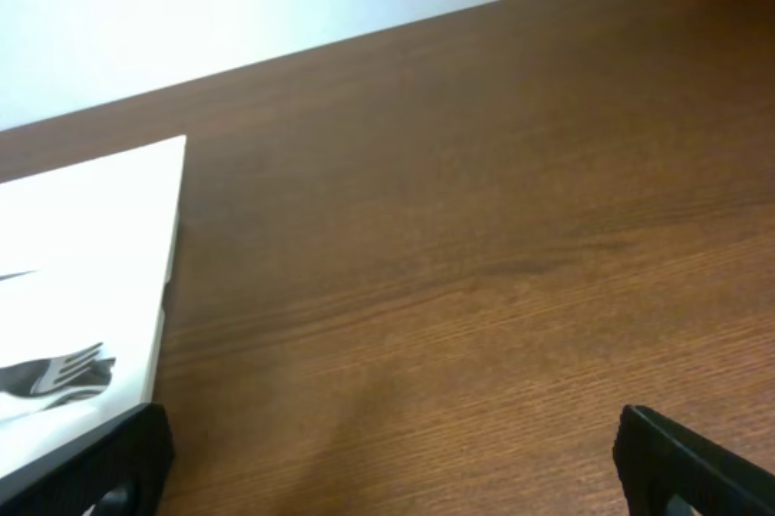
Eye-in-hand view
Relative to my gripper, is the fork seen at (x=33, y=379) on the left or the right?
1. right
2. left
2. left
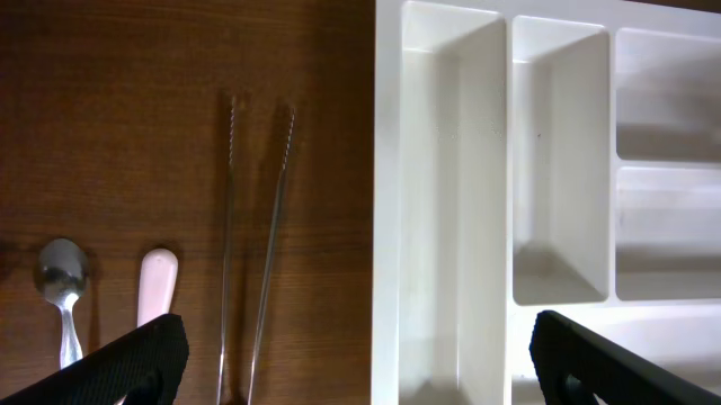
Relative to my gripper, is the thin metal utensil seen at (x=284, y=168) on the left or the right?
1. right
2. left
2. left
